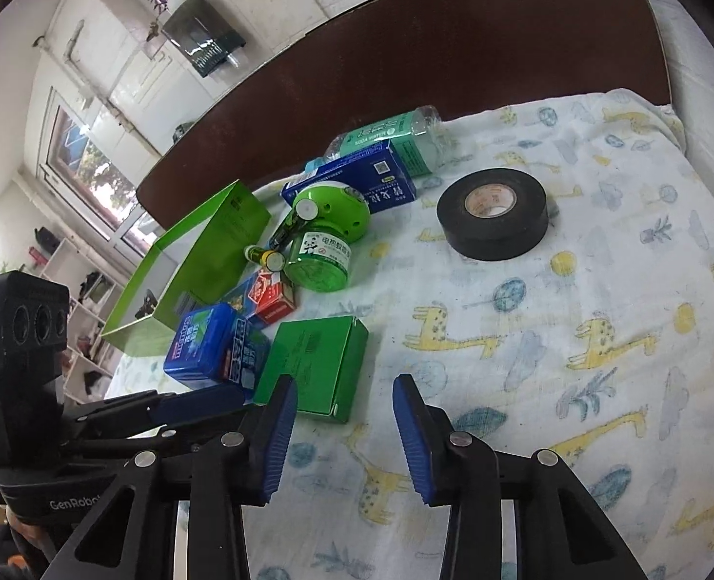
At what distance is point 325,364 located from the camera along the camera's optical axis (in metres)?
0.157

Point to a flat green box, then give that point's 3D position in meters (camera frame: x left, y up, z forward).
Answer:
(317, 361), at (0.022, -0.039, 0.161)

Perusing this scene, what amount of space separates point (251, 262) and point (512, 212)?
268mm

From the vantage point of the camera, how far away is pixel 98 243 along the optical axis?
161.0 cm

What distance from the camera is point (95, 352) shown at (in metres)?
1.556

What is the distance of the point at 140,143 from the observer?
90.7cm

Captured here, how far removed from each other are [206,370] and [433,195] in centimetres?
21.1

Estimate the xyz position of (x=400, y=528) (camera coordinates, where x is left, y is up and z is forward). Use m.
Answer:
(-0.020, -0.104, 0.100)

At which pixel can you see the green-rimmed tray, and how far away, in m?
(209, 244), 0.286 m

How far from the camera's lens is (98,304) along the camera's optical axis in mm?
1612

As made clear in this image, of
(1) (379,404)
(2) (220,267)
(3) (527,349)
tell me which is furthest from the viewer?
(2) (220,267)

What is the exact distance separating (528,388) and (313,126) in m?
0.322

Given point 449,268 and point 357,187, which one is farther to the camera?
point 357,187

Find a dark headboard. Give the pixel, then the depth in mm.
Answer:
(444, 59), 207 mm

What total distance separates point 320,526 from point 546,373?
0.432 feet

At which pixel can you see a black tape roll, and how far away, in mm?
[492,213], 168 mm

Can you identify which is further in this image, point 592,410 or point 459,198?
point 459,198

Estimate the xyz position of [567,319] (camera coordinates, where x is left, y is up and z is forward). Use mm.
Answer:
(-105, -13, 122)

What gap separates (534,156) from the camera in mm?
201

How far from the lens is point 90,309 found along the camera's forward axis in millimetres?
1557

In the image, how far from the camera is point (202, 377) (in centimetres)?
16.2
